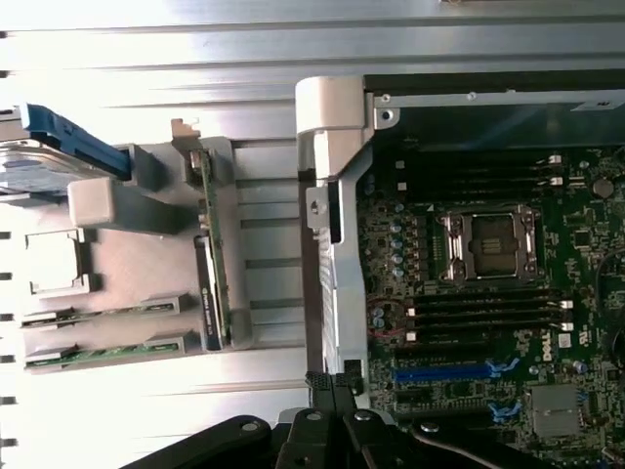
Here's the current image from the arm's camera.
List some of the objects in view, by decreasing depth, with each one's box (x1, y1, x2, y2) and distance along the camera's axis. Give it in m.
1. grey component tray: [0, 144, 206, 355]; 0.366 m
2. green computer motherboard: [357, 145, 625, 467]; 0.363 m
3. hard drive: [0, 105, 131, 195]; 0.241 m

